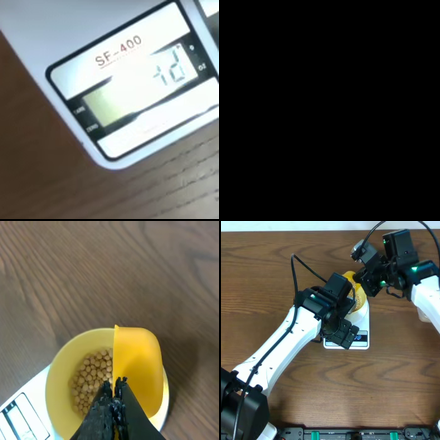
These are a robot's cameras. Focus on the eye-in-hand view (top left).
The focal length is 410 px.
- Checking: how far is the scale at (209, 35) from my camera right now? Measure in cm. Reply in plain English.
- The range from the camera to the scale at (209, 35) is 18.0 cm.
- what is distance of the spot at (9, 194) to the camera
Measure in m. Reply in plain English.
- The spot at (9, 194) has a depth from the camera of 0.233 m.
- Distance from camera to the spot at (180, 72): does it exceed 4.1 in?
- Yes.
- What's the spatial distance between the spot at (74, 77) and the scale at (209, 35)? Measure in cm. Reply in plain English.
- Going straight from the spot at (74, 77) to the scale at (209, 35) covers 6.3 cm.
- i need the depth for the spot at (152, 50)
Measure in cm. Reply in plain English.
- The camera is separated from the spot at (152, 50) by 18.4 cm.
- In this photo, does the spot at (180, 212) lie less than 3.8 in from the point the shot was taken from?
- No.
